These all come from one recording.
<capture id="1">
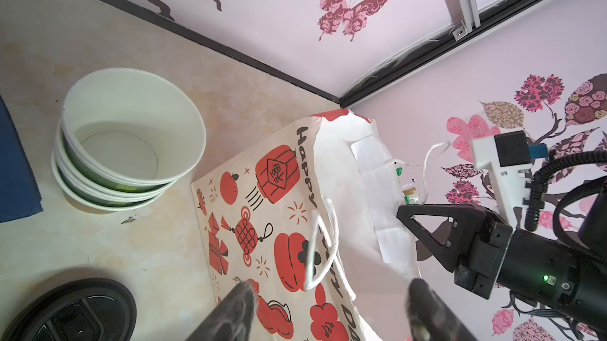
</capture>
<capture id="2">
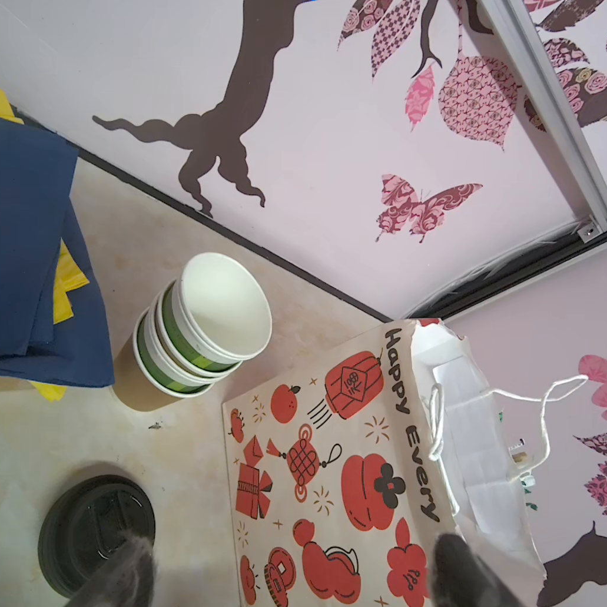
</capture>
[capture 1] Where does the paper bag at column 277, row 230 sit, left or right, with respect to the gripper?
left
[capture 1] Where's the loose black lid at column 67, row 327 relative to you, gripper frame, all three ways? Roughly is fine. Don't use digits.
two hundred thirty-four millimetres left / one hundred thirty-two millimetres down / sixty-seven millimetres forward
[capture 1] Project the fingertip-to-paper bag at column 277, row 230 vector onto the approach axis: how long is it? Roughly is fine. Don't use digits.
one hundred twelve millimetres
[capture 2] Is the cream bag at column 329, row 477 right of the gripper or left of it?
right
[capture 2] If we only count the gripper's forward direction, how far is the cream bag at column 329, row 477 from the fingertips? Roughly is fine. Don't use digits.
one hundred ninety-seven millimetres
